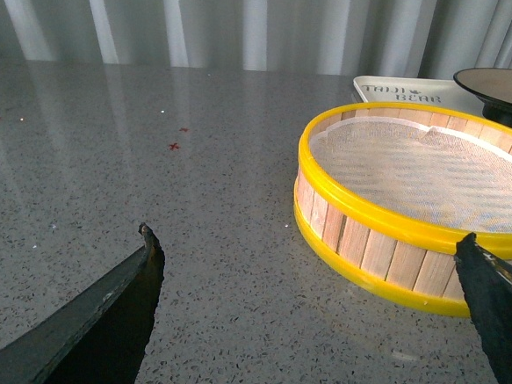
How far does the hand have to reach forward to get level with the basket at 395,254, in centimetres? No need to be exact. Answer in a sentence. The gripper's remaining advance to be level with the basket at 395,254 is 9 centimetres.
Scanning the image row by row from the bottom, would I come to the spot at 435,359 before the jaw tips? Yes.
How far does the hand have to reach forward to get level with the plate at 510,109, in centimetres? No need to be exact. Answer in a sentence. The gripper's remaining advance to be level with the plate at 510,109 is 34 centimetres.
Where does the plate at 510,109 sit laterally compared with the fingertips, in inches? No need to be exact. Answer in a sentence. The arm's lateral step to align the jaws with the plate at 510,109 is 11 inches to the right.
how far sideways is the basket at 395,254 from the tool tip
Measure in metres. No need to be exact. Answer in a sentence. Measured sideways from the fingers, the position of the basket at 395,254 is 0.07 metres to the right.
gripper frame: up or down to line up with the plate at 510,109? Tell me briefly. You'd move down.
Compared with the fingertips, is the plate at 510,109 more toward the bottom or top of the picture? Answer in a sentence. The plate at 510,109 is closer to the top edge than the fingertips.
